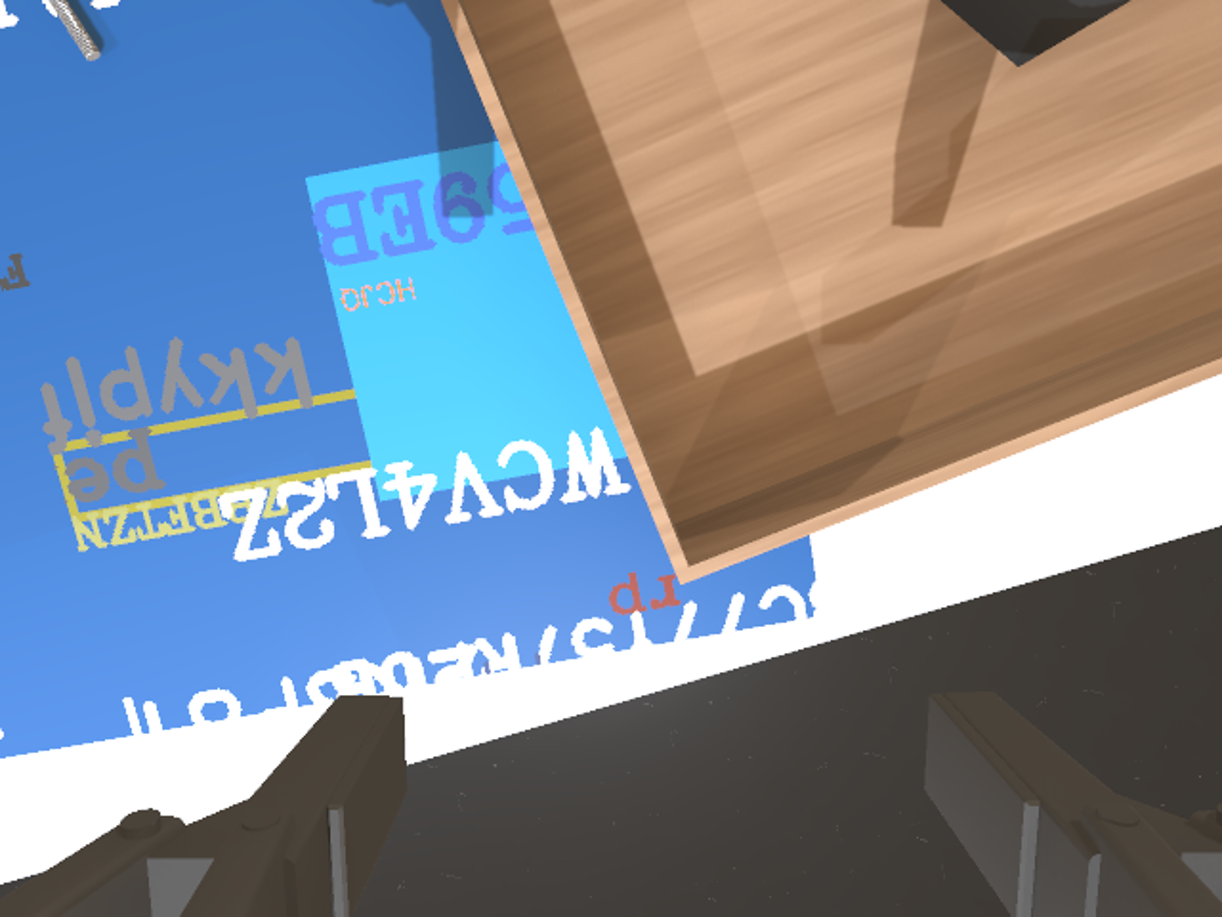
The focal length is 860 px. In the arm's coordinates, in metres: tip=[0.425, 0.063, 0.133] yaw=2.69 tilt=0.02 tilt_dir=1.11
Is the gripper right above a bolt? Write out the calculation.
Bolt: at (75, 29)
Going straight down, the gripper lands at: (643, 569)
Error right in the image ≈ -0.148 m
Error up in the image ≈ 0.148 m
Image right, in the arm's axes = (cos(yaw), sin(yaw)) = (cos(2.69), sin(2.69)) = (-0.900, 0.436)
Image up, in the arm's axes = (-sin(yaw), cos(yaw)) = (-0.436, -0.900)
Move = error right × image right + error up × image up = -0.148 × (-0.900, 0.436) + 0.148 × (-0.436, -0.900) = (0.069, -0.198) m
Target = tip + move = (0.425, 0.063) + (0.069, -0.198) = (0.494, -0.135) m
Length of the move = √(0.069² + (-0.198)²) = 0.210 m
Lined up (within 0.02 m)? 0.210 ≥ 0.02, so no
